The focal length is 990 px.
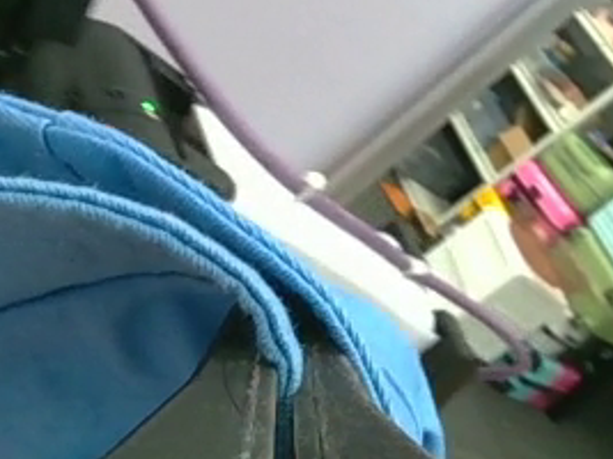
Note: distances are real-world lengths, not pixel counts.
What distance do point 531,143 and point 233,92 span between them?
3439 millimetres

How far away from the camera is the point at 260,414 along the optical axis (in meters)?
0.10

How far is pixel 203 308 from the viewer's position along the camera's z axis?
0.447 ft

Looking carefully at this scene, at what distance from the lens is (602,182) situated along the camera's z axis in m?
3.80

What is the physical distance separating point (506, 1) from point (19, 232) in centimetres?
70.8

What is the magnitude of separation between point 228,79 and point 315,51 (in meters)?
0.07

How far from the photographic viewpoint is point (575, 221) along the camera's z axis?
12.276 feet

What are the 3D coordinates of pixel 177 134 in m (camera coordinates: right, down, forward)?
(-0.045, -0.033, 0.343)

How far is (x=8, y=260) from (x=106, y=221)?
0.02 metres

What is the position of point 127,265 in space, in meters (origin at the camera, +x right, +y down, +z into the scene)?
(-0.024, 0.005, 0.132)

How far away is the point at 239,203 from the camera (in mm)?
364

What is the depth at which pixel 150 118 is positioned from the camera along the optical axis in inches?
12.89

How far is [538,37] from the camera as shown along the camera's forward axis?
79.3 cm

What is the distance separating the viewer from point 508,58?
2.627 ft

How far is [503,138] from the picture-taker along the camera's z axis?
13.450 ft

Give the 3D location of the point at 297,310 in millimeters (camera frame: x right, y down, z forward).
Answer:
(-1, 10, 127)
